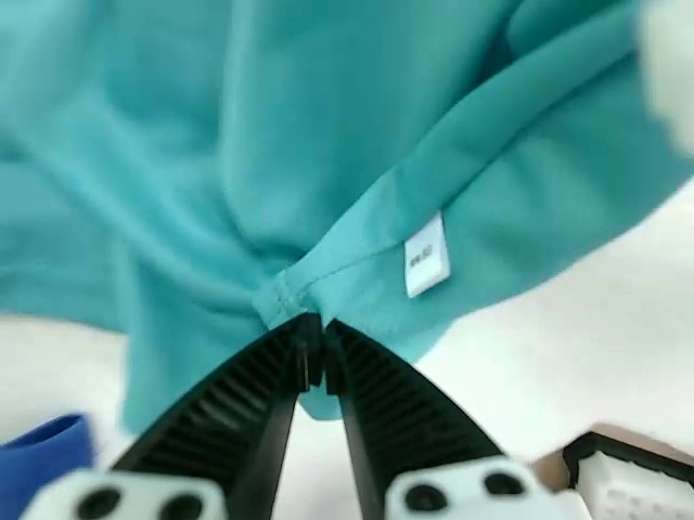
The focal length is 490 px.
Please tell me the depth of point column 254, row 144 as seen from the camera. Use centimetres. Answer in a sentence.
The range from the camera to point column 254, row 144 is 15.2 centimetres.
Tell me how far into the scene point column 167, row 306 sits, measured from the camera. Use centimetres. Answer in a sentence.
In camera coordinates, point column 167, row 306 has a depth of 17.4 centimetres.
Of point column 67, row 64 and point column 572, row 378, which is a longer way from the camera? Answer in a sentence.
In this photo, of point column 67, row 64 and point column 572, row 378, the more distant one is point column 572, row 378.
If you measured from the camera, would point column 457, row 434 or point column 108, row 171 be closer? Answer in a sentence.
Comparing point column 457, row 434 with point column 108, row 171, the nearer to the camera is point column 457, row 434.
